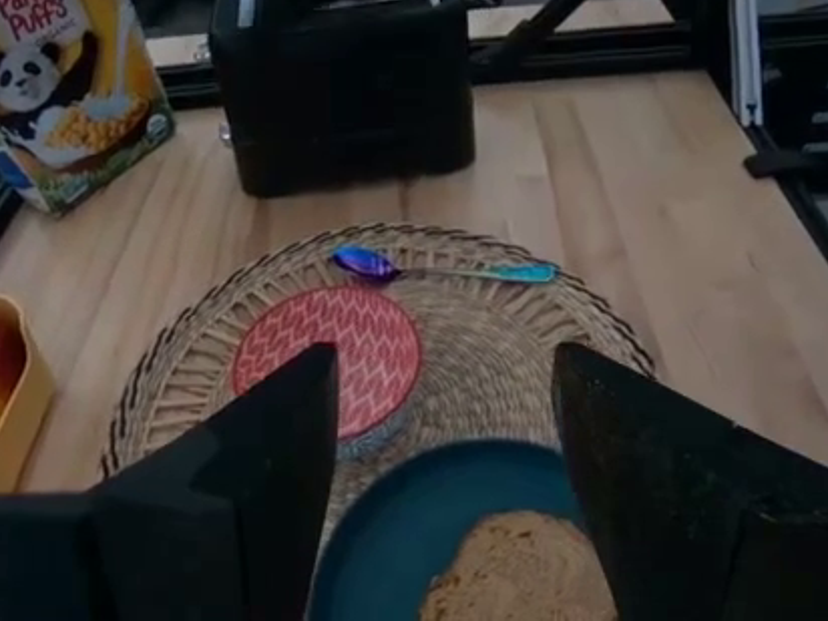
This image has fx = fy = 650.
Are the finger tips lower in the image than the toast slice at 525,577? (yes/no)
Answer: no
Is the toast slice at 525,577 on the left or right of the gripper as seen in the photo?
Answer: right
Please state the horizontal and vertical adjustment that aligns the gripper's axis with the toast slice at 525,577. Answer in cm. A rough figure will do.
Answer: 6 cm right, 22 cm down
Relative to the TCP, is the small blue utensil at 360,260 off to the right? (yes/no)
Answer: no
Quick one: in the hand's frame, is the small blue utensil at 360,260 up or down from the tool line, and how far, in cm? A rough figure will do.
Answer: 12 cm down
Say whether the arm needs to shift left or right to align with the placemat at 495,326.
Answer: right
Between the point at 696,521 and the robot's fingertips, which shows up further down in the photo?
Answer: the point at 696,521
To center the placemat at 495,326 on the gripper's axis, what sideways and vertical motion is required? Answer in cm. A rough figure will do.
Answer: 6 cm right, 15 cm down
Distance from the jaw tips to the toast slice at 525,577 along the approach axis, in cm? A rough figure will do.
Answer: 17 cm
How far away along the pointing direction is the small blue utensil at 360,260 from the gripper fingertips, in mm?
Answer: 400 mm
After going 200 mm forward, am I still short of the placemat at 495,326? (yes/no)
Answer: yes
